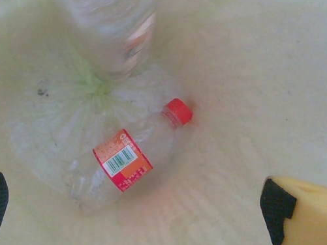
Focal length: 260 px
Checking alignment with the round cream-white plastic bin located at <266, 64>: does the arm go left or right? -> right
Along the approach direction, how far is the round cream-white plastic bin located at <266, 64> past the fingertips? Round it. Don't use digits. -> twenty-five centimetres
